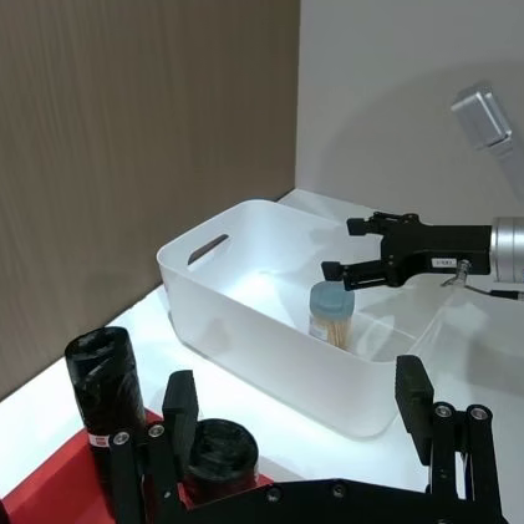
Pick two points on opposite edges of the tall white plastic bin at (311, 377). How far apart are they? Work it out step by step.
Real size ~ 21.9 cm
Edge pixels: (251, 382), (342, 224)
Size in the image = sqrt((342 - 251)**2 + (382 - 224)**2) = 182 px
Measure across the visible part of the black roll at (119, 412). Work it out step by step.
Real size ~ 4.6 cm
Edge pixels: (84, 423), (143, 406)
Size in the image = sqrt((143 - 84)**2 + (423 - 406)**2) = 61 px
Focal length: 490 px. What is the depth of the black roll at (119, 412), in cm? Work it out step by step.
Depth = focal length * real size / size in the image = 490 * 4.6 / 61 = 37.0 cm
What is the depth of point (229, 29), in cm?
68.3
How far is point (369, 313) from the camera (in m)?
0.629
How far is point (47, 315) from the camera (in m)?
0.543
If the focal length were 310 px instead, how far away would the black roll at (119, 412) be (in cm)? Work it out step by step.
Depth = focal length * real size / size in the image = 310 * 4.6 / 61 = 23.4 cm
